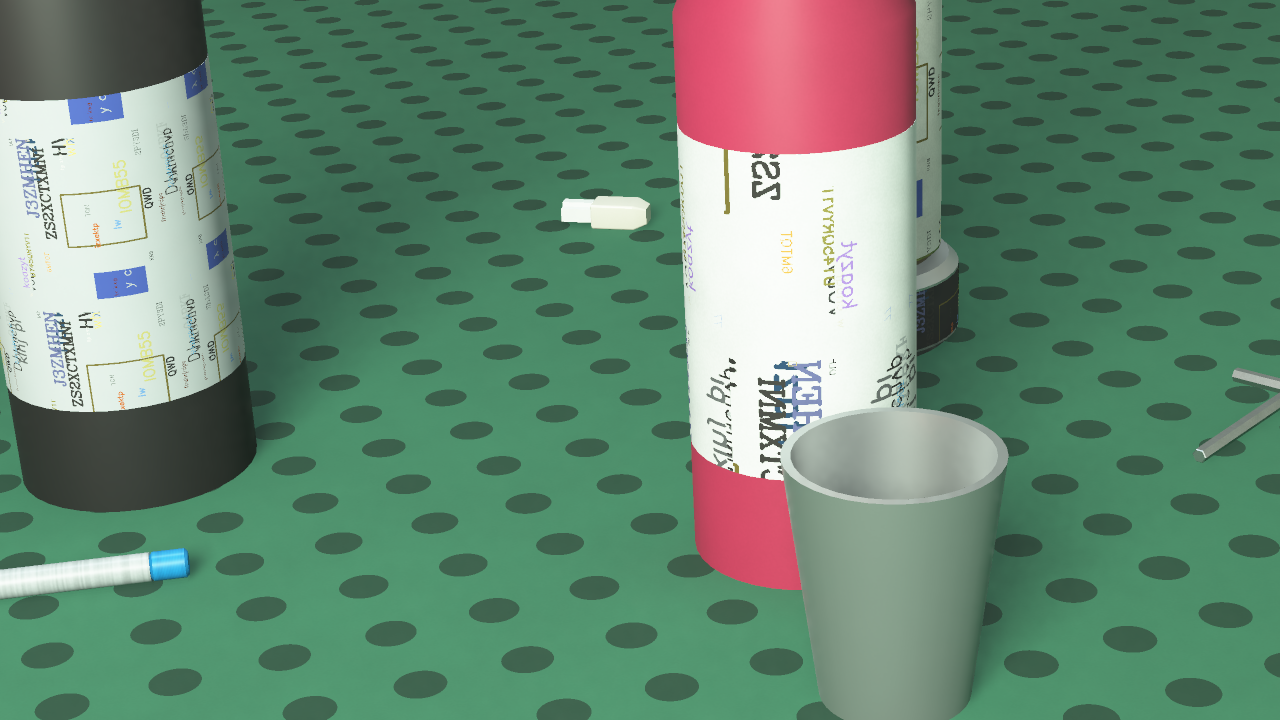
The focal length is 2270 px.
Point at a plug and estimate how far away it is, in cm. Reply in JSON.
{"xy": [608, 212], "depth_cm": 107.8}
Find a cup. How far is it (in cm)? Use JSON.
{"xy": [894, 555], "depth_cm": 63.5}
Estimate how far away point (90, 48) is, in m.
0.761
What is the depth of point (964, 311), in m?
0.965
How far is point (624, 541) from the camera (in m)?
0.785
